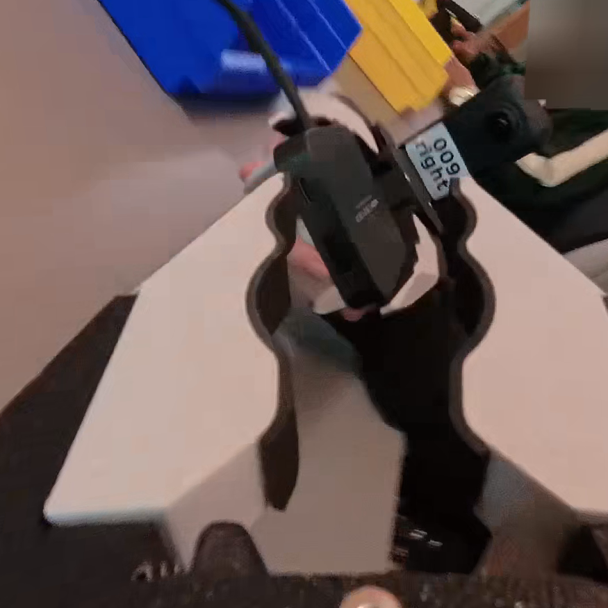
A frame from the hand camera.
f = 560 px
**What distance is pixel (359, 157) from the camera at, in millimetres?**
About 202 mm.

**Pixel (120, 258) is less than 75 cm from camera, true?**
Yes.

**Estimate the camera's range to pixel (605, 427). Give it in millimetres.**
About 70 mm.

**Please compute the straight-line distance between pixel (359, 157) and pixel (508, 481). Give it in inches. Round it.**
About 6 in.

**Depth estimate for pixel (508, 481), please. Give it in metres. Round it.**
About 0.07 m.

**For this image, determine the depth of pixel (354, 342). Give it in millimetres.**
About 411 mm.

